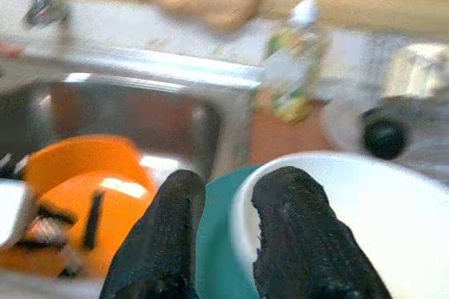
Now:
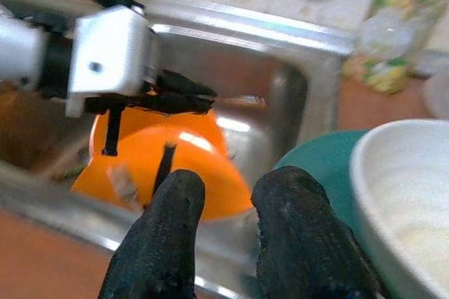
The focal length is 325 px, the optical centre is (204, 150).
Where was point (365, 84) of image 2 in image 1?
[273, 115]
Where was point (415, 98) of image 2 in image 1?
[317, 125]
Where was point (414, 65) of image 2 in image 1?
[312, 94]
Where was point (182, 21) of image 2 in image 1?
[100, 68]
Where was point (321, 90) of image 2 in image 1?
[234, 126]
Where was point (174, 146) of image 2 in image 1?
[101, 194]
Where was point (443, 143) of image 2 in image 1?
[327, 169]
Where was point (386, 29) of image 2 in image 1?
[283, 66]
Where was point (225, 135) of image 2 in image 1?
[154, 175]
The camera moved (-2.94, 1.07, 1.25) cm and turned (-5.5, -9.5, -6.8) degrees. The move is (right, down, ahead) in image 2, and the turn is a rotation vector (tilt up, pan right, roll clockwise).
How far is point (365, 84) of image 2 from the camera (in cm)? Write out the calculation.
Match in image 1: (273, 115)
Lens distortion: small
Without the rotation = (273, 115) rotated by (5.5, 9.5, 6.8) degrees = (339, 93)
Shift in x = 339 - 365 = -26 px
Pixels from centre = 339 - 204 = 135 px
Depth = (focal length × move right - pixels from centre × move ahead) / shift = (325 × (-2.94) - 135 × 1.25) / (-26) = (-955.5 - 168.75) / (-26) = -1124.25 / (-26) = 43.2 cm
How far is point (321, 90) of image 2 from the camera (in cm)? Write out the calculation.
Match in image 1: (234, 126)
Lens distortion: small
Without the rotation = (234, 126) rotated by (5.5, 9.5, 6.8) degrees = (295, 100)
Shift in x = 295 - 321 = -26 px
Pixels from centre = 295 - 204 = 91 px
Depth = (focal length × move right - pixels from centre × move ahead) / shift = (325 × (-2.94) - 91 × 1.25) / (-26) = (-955.5 - 113.75) / (-26) = -1069.25 / (-26) = 41.1 cm
